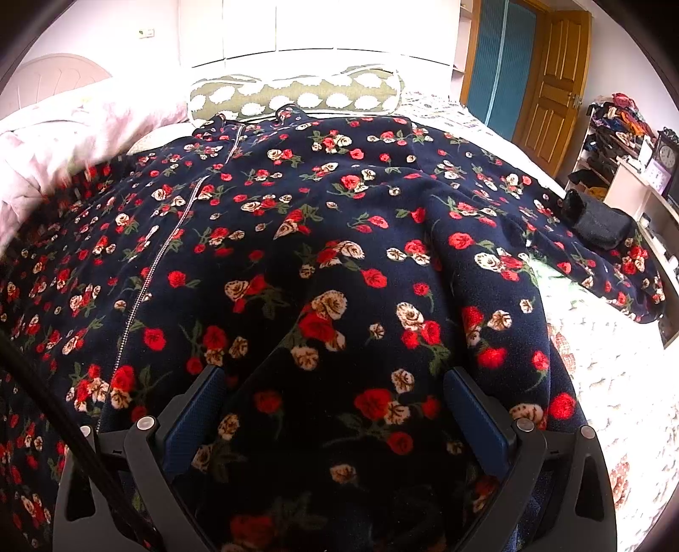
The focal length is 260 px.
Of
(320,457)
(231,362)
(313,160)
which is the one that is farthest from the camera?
(313,160)

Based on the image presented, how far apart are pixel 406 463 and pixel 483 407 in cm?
3.7

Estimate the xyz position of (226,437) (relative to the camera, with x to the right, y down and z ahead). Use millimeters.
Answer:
(-43, 59, 85)

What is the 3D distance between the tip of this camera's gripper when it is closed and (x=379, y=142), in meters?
0.220

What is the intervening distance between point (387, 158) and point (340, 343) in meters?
0.205

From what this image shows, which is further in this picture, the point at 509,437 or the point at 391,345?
the point at 391,345

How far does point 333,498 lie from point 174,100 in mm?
824

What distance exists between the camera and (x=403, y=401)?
9.8 cm

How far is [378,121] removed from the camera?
0.784ft

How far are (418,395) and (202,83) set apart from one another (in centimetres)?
58.0

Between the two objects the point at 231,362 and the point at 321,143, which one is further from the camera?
the point at 321,143

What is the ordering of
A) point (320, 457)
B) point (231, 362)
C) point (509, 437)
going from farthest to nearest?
point (231, 362) > point (320, 457) > point (509, 437)

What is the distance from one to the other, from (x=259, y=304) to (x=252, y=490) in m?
0.091

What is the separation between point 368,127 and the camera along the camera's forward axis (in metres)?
0.239

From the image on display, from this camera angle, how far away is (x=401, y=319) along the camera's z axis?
0.117 m

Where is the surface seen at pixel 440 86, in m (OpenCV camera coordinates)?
(0.800, -1.562, 1.449)

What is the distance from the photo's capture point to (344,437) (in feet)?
0.291

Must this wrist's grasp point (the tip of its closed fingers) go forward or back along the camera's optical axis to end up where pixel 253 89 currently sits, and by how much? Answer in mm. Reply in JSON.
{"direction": "forward", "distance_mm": 232}

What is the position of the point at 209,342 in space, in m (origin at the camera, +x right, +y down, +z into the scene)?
(-0.064, 0.027, 0.119)

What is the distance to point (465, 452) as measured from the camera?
0.082 m

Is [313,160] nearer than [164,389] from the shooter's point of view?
No

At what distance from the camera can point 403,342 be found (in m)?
0.112

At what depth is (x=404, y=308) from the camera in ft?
0.397

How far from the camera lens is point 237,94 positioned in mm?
359

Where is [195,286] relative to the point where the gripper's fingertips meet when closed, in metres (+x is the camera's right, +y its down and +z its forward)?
(-0.082, -0.038, 0.005)

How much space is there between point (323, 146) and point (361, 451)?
25.7 cm

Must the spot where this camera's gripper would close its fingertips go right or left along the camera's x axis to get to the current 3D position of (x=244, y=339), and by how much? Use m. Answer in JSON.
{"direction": "left", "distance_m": 0.047}
